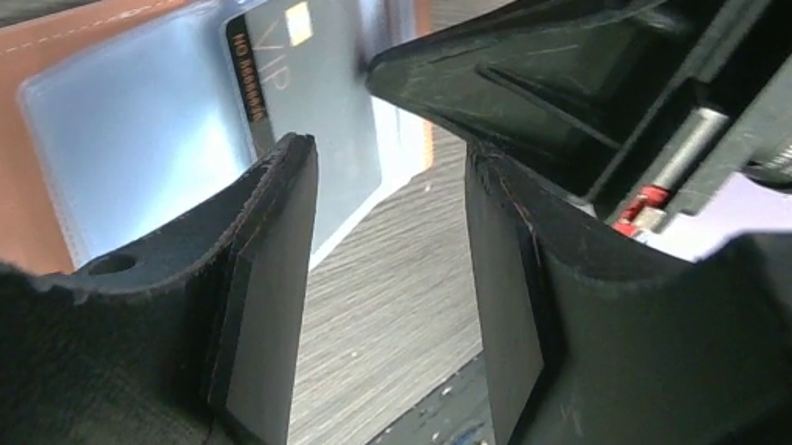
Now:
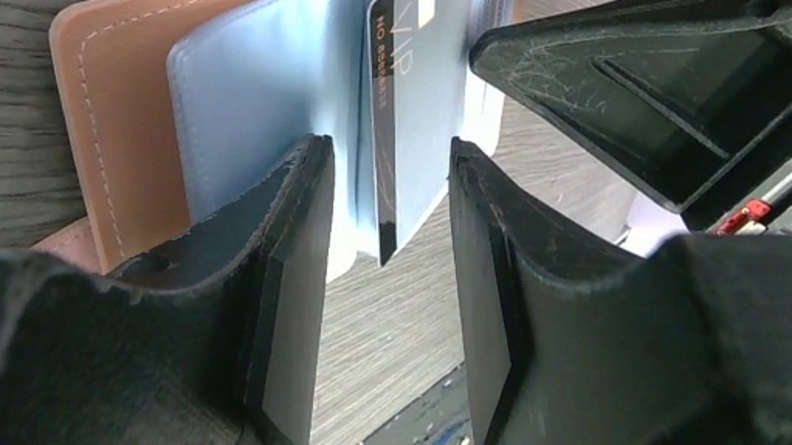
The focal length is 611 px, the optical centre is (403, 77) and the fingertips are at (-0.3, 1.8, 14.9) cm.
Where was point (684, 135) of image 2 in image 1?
[577, 129]
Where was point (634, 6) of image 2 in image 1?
[512, 12]
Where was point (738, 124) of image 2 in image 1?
[625, 113]
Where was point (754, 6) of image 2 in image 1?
[612, 0]
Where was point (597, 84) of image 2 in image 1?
[487, 90]
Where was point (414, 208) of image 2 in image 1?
[325, 231]
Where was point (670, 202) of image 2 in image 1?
[573, 195]
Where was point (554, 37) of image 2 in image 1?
[434, 52]
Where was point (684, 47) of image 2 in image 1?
[561, 45]
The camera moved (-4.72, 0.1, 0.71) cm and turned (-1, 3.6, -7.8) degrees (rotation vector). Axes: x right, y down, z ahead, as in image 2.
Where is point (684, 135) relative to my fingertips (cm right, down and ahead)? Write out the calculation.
Match in image 1: (577, 129)
Lens distortion: small
Without the rotation = (577, 129) rotated by (1, -3.6, 7.8) degrees = (528, 138)
Parallax in x = 528 - 684 = -156 px
Pixels from centre = 528 - 403 = 125 px
Depth = (focal length * move right - pixels from centre * move ahead) / parallax = (611 * (-4.72) - 125 * 0.71) / (-156) = (-2883.92 - 88.75) / (-156) = -2972.67 / (-156) = 19.1 cm
Right of the camera = (x - centre x) * depth / focal length = (684 - 403) * 19.1 / 611 = 8.8 cm
Down from the camera = (y - centre y) * depth / focal length = (135 - 77) * 19.1 / 611 = 1.8 cm
From the fingertips = (right, down, depth) - fingertips = (8.8, 1.8, 19.1) - (-0.3, 1.8, 14.9) = (9.1, 0.0, 4.2) cm
Is that point where the fingertips would close? no
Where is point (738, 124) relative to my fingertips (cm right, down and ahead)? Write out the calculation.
Match in image 1: (625, 113)
Lens distortion: small
Without the rotation = (625, 113) rotated by (1, -3.6, 7.8) degrees = (576, 128)
Parallax in x = 576 - 738 = -162 px
Pixels from centre = 576 - 403 = 173 px
Depth = (focal length * move right - pixels from centre * move ahead) / parallax = (611 * (-4.72) - 173 * 0.71) / (-162) = (-2883.92 - 122.83) / (-162) = -3006.75 / (-162) = 18.6 cm
Right of the camera: about 10.4 cm
Down from the camera: about 1.4 cm
From the fingertips = (right, down, depth) - fingertips = (10.4, 1.4, 18.6) - (-0.3, 1.8, 14.9) = (10.7, -0.4, 3.7) cm
Is that point where the fingertips would close? no
